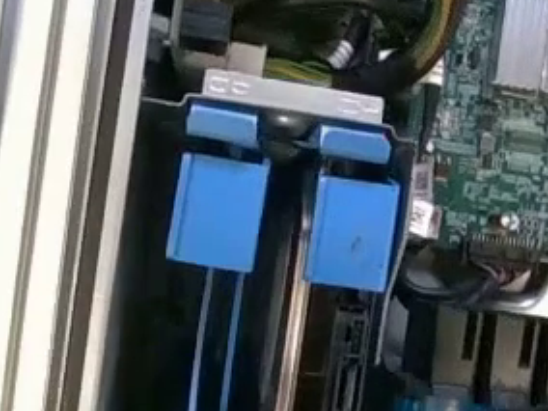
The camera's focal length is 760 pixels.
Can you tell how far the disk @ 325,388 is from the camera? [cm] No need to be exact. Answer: 19 cm
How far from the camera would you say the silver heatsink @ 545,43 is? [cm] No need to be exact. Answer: 33 cm
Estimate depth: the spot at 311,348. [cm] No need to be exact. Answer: 19 cm
